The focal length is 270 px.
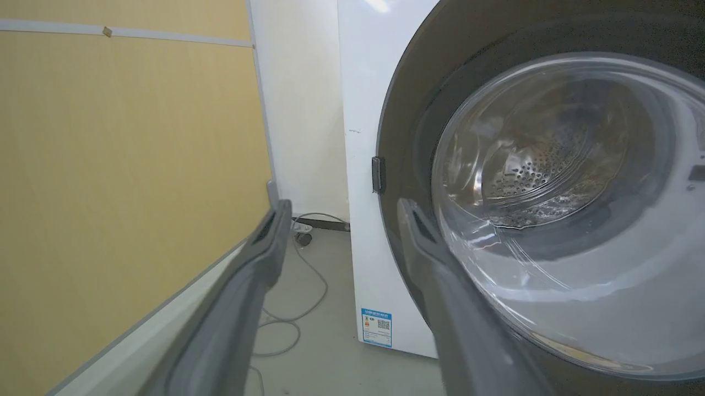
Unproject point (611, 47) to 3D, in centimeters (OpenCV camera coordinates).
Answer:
(30.3, -16.6, 29.3)

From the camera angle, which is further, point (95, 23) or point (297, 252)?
point (297, 252)

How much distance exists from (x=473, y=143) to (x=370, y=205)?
0.653ft

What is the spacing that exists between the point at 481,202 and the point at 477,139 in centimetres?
11.3

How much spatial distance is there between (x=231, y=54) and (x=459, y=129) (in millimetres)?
819

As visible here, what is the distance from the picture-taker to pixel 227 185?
0.95 metres

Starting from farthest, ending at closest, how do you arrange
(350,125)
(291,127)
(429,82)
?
1. (291,127)
2. (350,125)
3. (429,82)

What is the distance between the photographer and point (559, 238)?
43.5 centimetres

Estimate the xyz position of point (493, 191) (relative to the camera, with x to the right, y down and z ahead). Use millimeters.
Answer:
(243, 3, 454)

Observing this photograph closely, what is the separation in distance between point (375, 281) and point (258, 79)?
0.86 metres

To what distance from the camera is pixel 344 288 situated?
0.87 m

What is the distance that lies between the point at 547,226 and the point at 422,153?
0.25 metres

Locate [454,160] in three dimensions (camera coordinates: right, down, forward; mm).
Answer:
(170, -48, 436)

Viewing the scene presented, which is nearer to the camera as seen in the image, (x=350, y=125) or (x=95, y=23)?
(x=350, y=125)

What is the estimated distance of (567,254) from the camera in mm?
432

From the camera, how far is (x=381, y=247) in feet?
1.71

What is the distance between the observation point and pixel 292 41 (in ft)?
3.12

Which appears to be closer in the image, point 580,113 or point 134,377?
point 580,113

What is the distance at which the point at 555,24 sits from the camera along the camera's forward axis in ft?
0.96

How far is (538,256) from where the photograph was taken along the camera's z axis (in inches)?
17.74

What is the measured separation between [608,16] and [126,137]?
2.904 ft

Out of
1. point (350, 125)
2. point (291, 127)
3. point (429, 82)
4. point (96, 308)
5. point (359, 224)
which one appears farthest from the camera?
point (291, 127)

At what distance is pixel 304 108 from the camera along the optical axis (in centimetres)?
103.8
